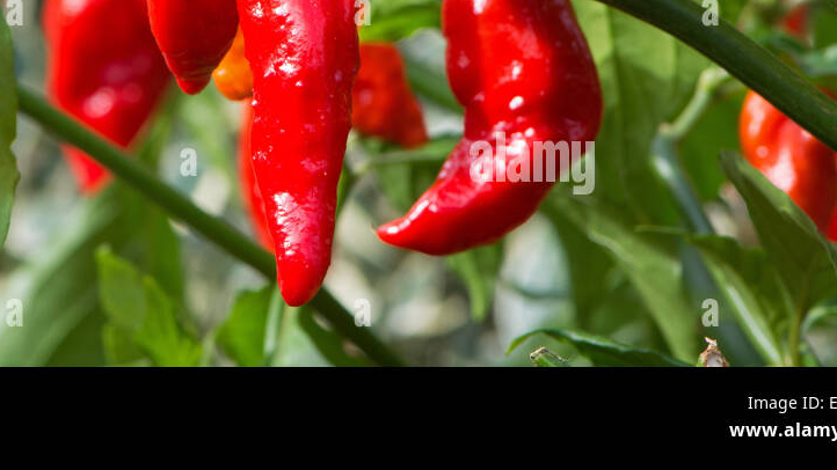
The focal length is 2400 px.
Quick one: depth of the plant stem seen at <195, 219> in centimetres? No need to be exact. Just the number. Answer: 40
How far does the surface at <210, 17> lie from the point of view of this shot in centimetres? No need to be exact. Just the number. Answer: 31
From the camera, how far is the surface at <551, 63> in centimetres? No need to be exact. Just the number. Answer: 33
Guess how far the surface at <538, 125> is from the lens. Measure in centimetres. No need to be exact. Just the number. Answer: 33
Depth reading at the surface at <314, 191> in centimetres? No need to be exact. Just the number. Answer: 30
